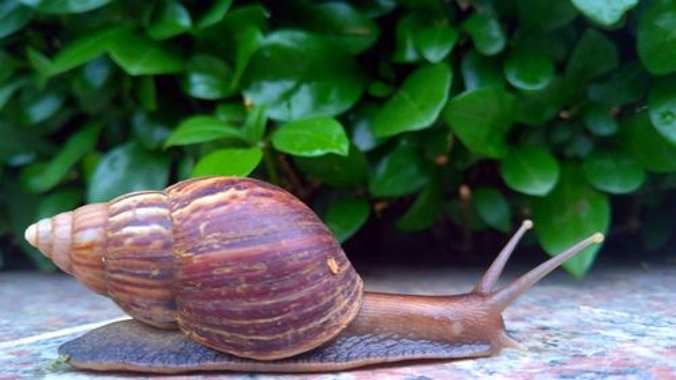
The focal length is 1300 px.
Operator: What is the direct line distance between the brown striped shell near column 212, row 264 and the green leaf near column 302, row 77? Roughly is fine. Spell it out.
Robot: Nine centimetres.
Operator: Let's figure out how wide the brown striped shell near column 212, row 264 is. Roughly is fine. Spell it out.
Robot: Four centimetres.
Operator: I'd like the real length of the brown striped shell near column 212, row 264, please. Roughly is fine. Spell it out.
Robot: Eight centimetres.
Operator: Of the brown striped shell near column 212, row 264 and the green leaf near column 302, row 77, which sits deeper in the scene?
Robot: The green leaf.
Operator: Would a 6 centimetres slot accommodate the green leaf near column 302, row 77 widthwise?
Robot: Yes.
